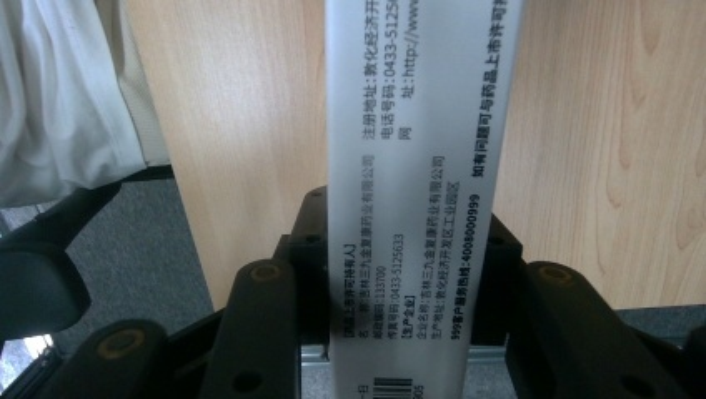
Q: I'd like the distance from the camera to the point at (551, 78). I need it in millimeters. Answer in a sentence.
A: Measured from the camera, the point at (551, 78) is 255 millimeters away.
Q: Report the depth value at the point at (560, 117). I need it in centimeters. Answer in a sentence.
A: In this image, the depth of the point at (560, 117) is roughly 26.5 centimeters.
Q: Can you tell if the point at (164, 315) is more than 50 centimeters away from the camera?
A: Yes.
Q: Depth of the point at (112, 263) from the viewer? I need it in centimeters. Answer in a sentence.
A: Measured from the camera, the point at (112, 263) is 99.8 centimeters away.
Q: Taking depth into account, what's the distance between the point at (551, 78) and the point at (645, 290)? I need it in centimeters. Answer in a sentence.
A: As the crow flies, the point at (551, 78) to the point at (645, 290) is 22.6 centimeters.
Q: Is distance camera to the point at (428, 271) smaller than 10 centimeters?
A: Yes.
